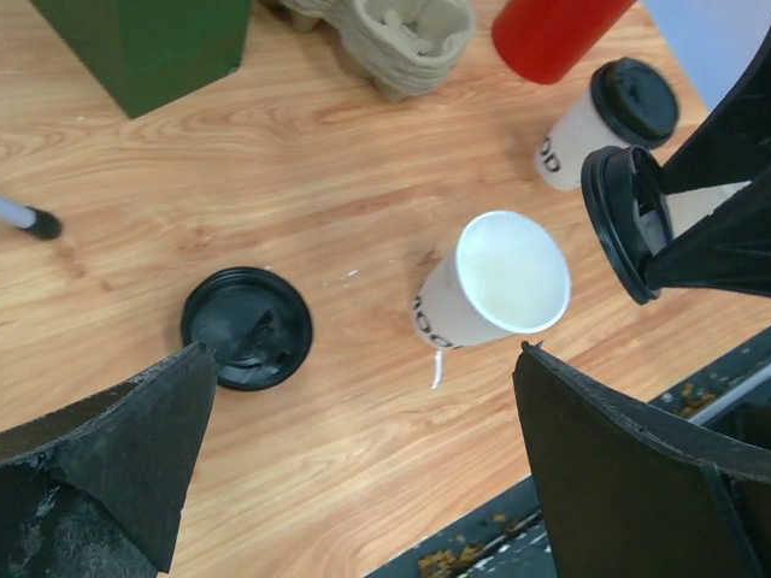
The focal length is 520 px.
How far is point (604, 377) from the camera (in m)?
0.489
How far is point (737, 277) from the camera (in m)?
0.231
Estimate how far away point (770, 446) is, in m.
0.469
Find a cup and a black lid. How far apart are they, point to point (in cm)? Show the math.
Cup: pixel (624, 113), depth: about 43.8 cm
Black lid: pixel (245, 310), depth: about 38.1 cm
Gap across the image: about 34.8 cm
Depth gap = 43.8 - 38.1 = 5.7 cm
Distance = sqrt(gap across the image^2 + depth gap^2) = sqrt(34.8^2 + 5.7^2) = 35.3 cm
